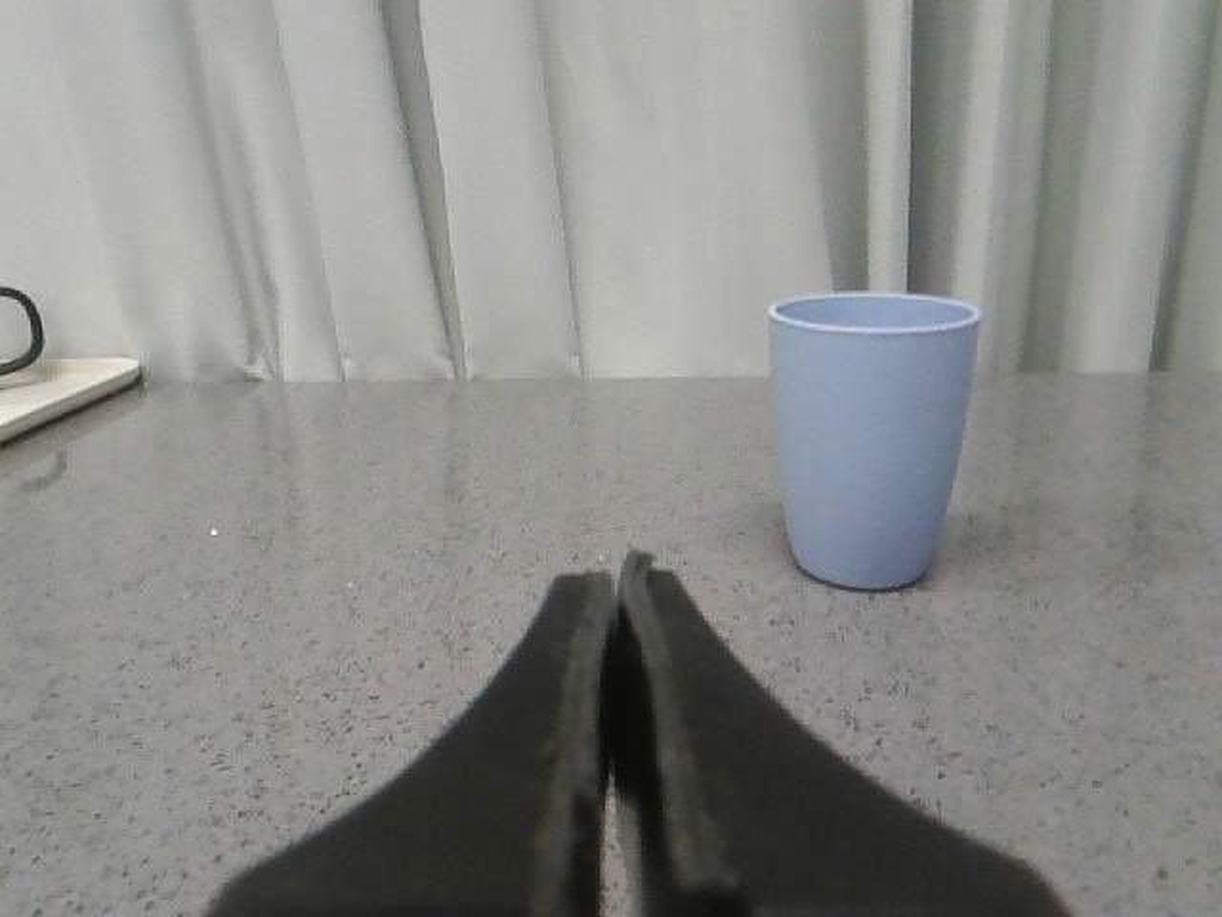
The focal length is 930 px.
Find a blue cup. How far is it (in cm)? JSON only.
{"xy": [871, 367], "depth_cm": 33.0}
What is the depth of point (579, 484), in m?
0.49
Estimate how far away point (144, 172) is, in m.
0.68
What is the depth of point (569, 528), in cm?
43.7
